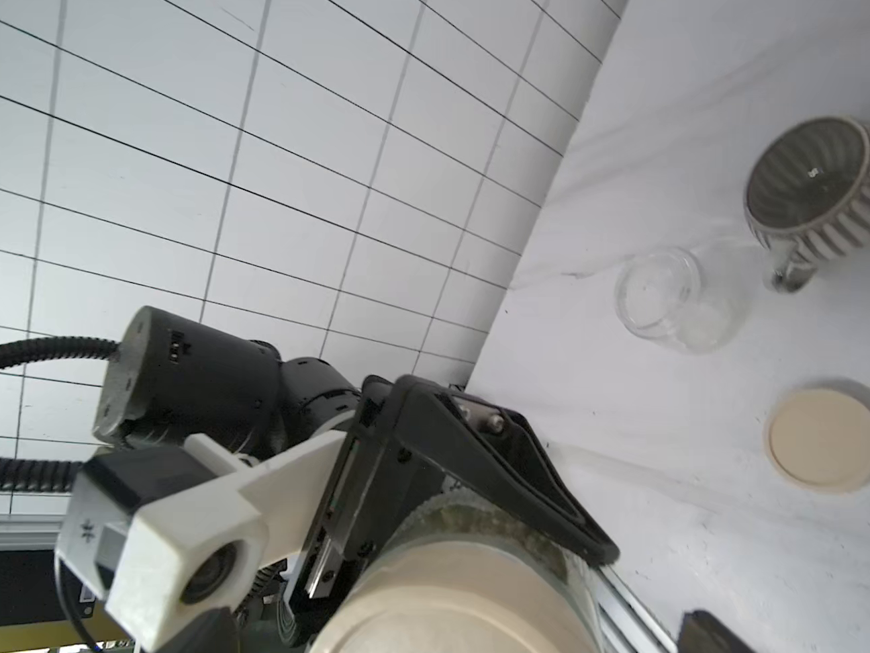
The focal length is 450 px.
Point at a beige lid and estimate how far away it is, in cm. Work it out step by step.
Position in the image: (825, 434)
Edge pixels: (813, 489), (837, 391)
Span in the image = sqrt((837 - 813)^2 + (489 - 391)^2) = 101 px
Physical span: about 7.7 cm
Depth = focal length * physical span / span in the image = 450 * 7.7 / 101 = 34.3 cm
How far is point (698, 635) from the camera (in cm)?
8.9
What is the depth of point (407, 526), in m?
0.15
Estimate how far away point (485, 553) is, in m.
0.12
